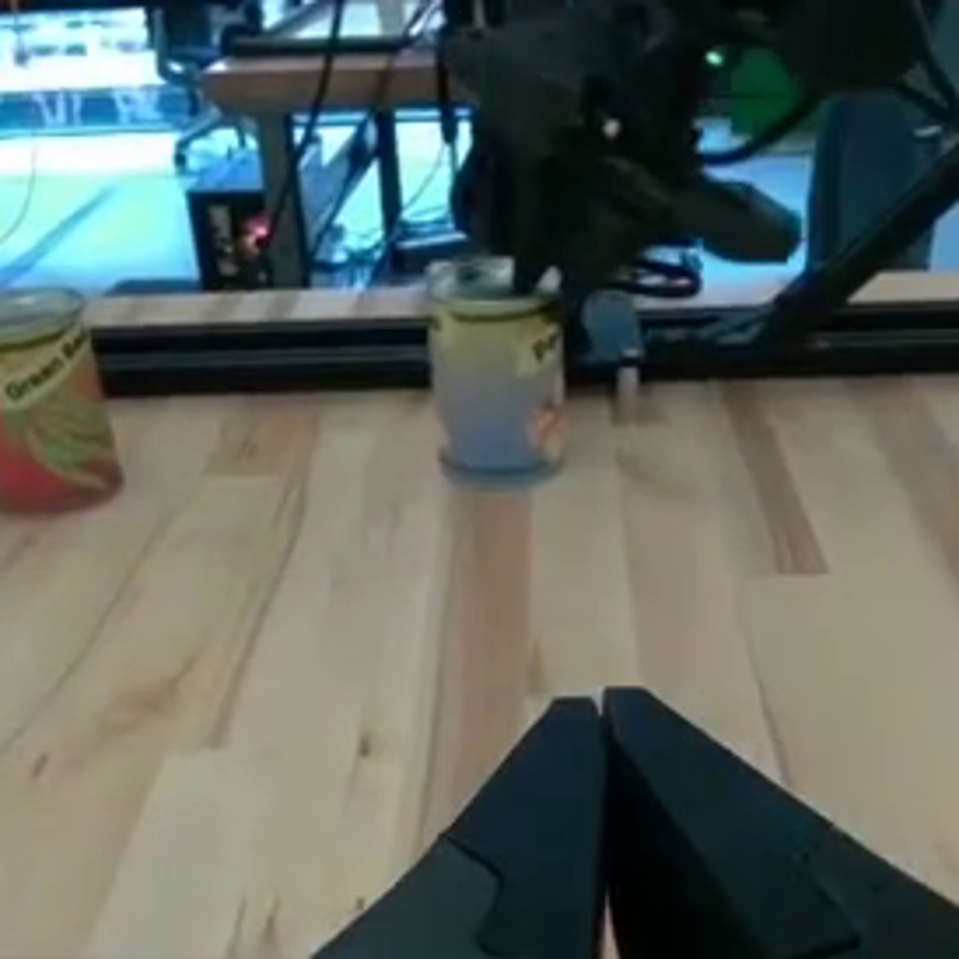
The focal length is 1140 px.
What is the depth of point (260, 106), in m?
1.802
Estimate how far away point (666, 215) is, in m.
0.464
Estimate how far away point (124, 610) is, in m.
0.492
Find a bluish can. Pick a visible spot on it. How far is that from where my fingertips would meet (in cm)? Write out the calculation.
Where the fingertips would meet: pixel (595, 741), depth ~ 11.0 cm
Bluish can: pixel (498, 341), depth ~ 53.4 cm
Ahead = object depth - fingertip depth = 53.4 - 11.0 = 42.4 cm
Right of the fingertips ~ -0.6 cm
Down from the fingertips ~ -11.4 cm
Straight-line distance = sqrt(ahead**2 + right**2 + down**2) = sqrt(42.4**2 + (-0.6)**2 + (-11.4)**2) = 43.9 cm
